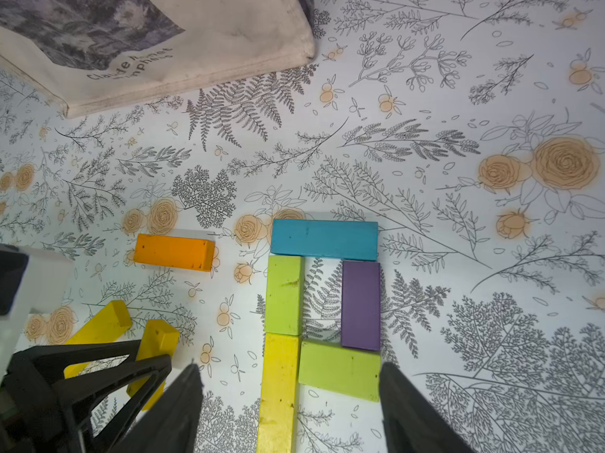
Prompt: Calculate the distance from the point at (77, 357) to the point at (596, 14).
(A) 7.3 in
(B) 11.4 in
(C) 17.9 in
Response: C

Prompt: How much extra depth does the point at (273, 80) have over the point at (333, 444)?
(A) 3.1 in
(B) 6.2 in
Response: A

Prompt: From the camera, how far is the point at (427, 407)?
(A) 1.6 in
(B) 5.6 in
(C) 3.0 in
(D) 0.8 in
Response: C

